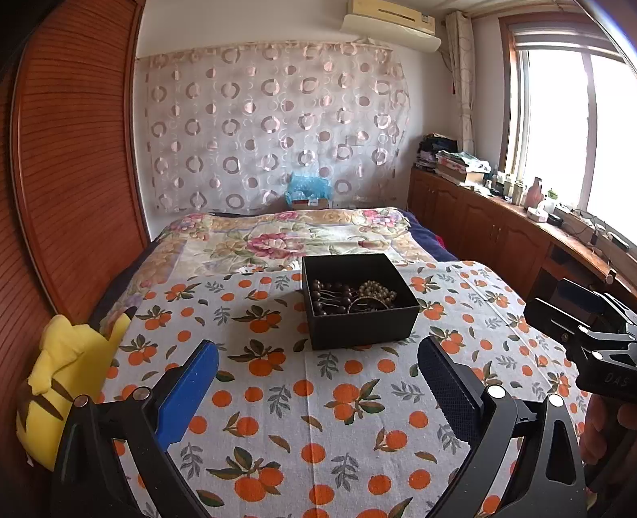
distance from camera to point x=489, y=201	129.2 centimeters.
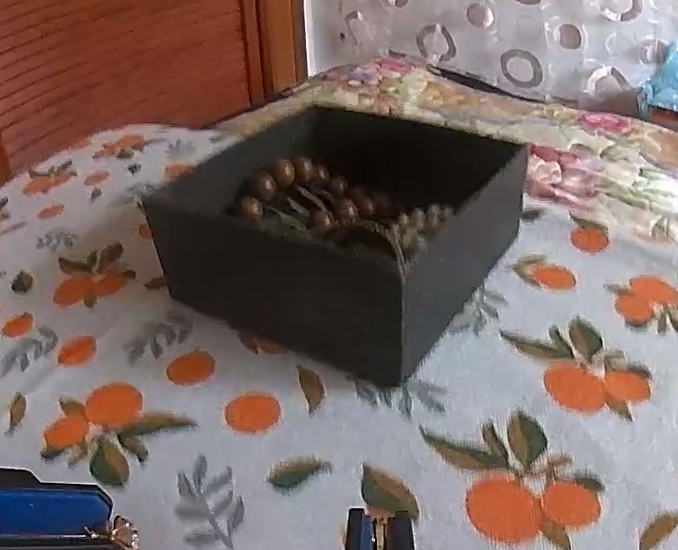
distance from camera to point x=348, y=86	134.1 centimeters.
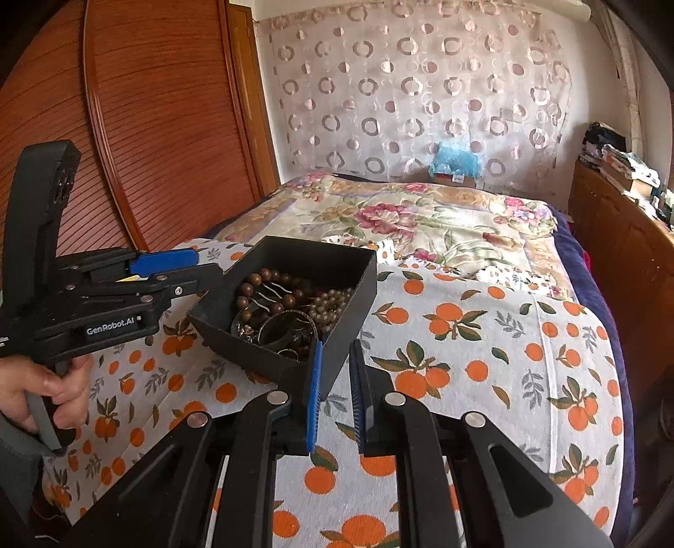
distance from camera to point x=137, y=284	11.0 centimeters.
